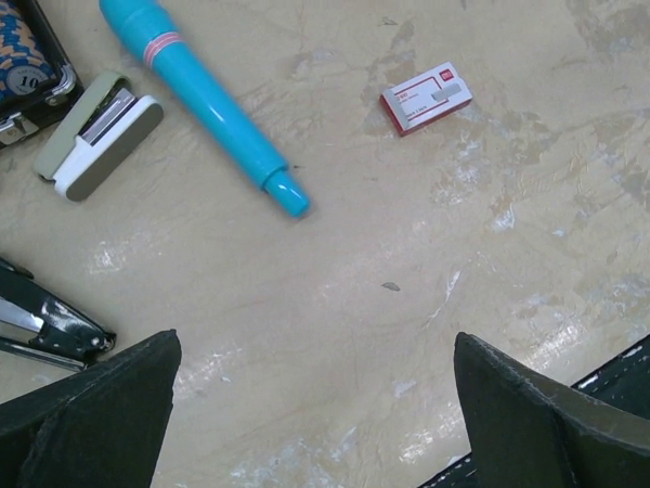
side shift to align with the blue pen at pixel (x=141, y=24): 14.7 cm to the left
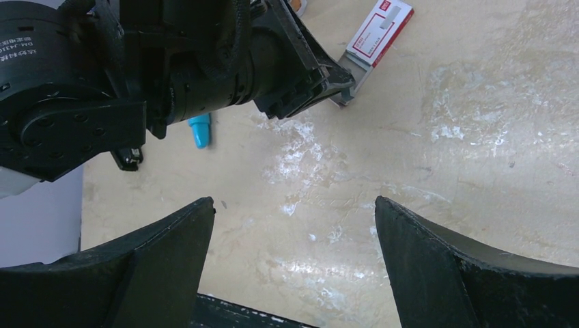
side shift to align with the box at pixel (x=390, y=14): 10.4 cm to the right
